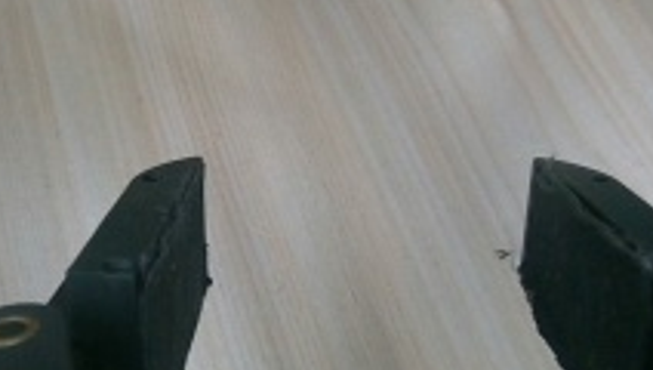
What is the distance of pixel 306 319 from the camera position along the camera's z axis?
0.190 metres

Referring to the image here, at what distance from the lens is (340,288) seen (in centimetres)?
19.3

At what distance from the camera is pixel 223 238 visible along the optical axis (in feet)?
0.647

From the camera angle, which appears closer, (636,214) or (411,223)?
(636,214)

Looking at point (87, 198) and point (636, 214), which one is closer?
point (636, 214)

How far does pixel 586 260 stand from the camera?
0.083 metres

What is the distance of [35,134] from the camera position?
0.683ft

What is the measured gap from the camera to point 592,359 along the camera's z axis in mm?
82

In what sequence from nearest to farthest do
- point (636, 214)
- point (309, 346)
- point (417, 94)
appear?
point (636, 214), point (309, 346), point (417, 94)

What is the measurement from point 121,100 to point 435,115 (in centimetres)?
9.9

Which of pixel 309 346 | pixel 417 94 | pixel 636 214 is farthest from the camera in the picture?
pixel 417 94

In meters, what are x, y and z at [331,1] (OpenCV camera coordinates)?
(0.001, -0.061, 0.221)

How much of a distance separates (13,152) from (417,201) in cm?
12.6

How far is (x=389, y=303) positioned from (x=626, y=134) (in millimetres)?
90

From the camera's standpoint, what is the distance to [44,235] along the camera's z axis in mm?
198

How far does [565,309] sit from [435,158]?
11.8 cm

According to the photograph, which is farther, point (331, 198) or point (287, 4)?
point (287, 4)

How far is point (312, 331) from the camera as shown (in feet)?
0.620

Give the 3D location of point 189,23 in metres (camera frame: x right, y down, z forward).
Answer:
(-0.046, -0.054, 0.220)

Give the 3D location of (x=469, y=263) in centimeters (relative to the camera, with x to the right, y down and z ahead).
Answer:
(4.1, 2.2, 19.4)

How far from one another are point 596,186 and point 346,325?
112 millimetres

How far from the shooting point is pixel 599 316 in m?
0.080

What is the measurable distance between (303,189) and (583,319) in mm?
125
